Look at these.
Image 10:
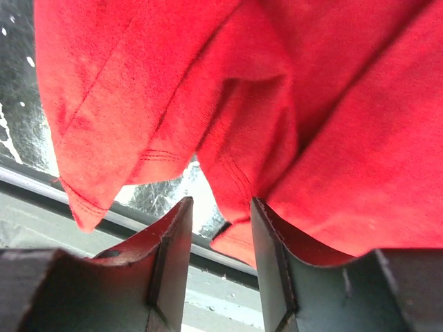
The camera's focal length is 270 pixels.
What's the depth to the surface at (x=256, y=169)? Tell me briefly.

Depth: 5.6 in.

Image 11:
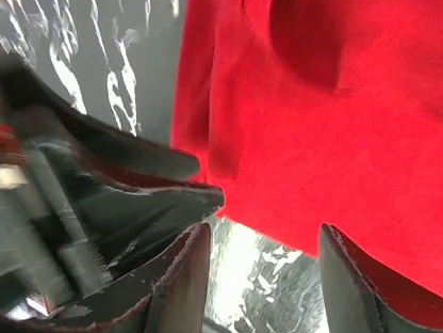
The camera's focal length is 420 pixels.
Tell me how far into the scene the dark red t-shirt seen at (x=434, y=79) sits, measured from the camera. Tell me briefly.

7.6 in, roughly.

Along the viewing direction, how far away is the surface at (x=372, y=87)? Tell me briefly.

Depth: 8.1 in.

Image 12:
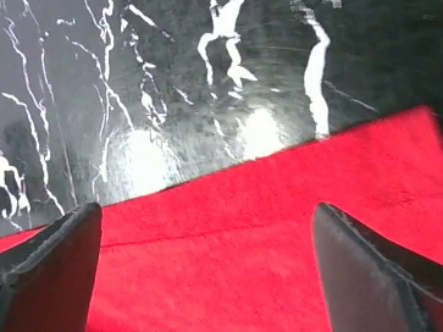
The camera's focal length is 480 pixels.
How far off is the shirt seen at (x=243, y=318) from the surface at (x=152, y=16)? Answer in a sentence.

I'd say 6.6 in.

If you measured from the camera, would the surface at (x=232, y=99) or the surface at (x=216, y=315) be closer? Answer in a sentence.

The surface at (x=232, y=99) is in front.

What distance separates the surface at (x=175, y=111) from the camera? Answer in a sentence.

That's 9.9 in.

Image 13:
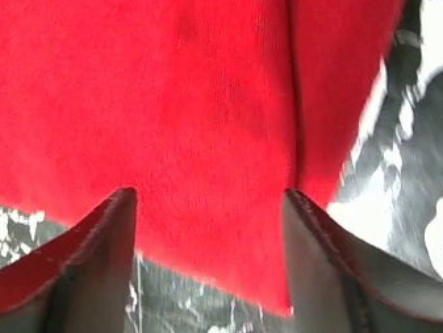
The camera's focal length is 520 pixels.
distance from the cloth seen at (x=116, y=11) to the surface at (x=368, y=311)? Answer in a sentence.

I'd say 4.3 in.

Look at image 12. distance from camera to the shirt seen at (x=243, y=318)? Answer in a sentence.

I'd say 10.5 in.

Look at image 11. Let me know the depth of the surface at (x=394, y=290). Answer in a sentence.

It's roughly 3.2 in from the lens.

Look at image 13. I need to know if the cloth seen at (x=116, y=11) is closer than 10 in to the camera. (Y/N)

Y

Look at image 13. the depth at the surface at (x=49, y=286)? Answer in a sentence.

It's about 3.2 in away.

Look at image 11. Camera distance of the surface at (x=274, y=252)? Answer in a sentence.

Its depth is about 12.1 in.

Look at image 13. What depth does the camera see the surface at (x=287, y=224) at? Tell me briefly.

Around 5.4 in.

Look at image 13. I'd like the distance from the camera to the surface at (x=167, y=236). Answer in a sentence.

I'd say 7.4 in.

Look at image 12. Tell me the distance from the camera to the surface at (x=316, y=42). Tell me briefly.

8.3 in or so.

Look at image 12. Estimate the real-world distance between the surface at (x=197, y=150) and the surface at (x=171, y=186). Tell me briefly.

Best guess: 1.1 in.

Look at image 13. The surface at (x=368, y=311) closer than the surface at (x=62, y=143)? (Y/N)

Y

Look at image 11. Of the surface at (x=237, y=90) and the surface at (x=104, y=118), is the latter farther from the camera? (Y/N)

Y

